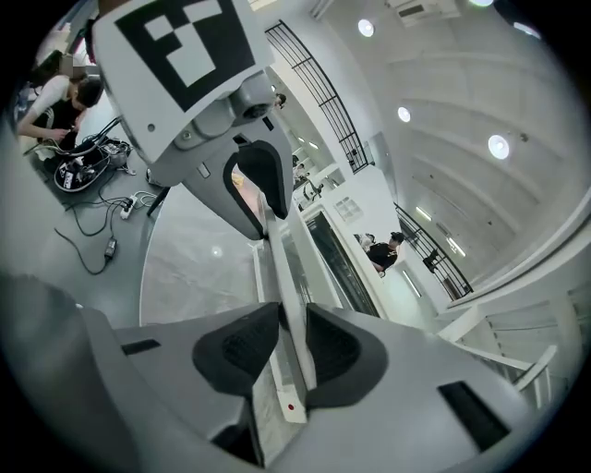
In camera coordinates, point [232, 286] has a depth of 29 centimeters.
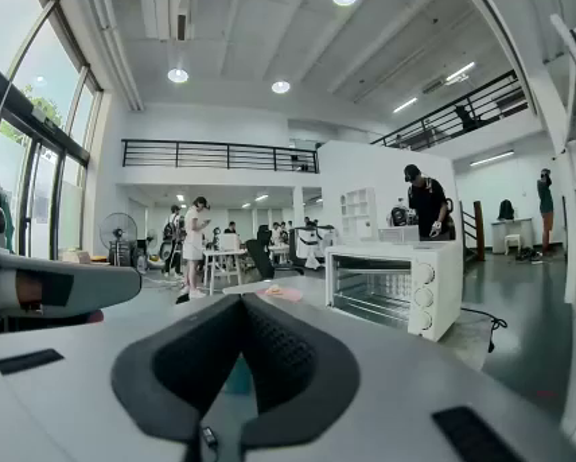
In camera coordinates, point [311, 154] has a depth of 632 centimeters.
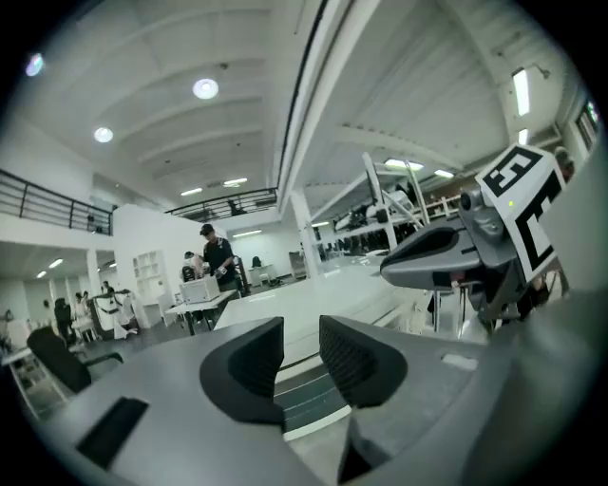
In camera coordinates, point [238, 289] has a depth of 214 centimeters.
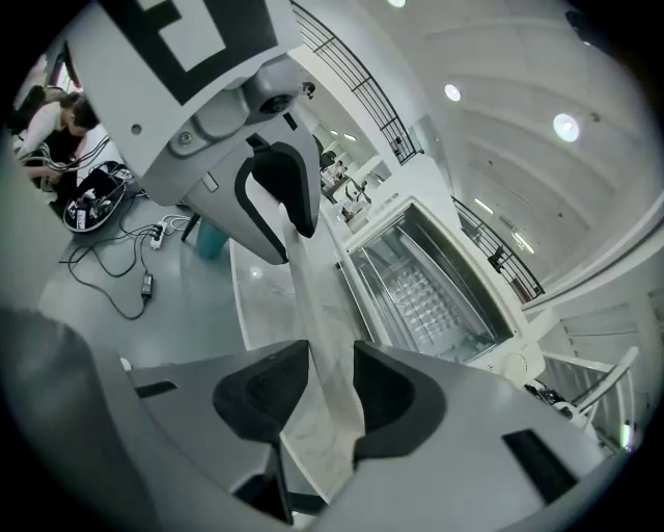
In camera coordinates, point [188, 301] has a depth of 63 centimeters.
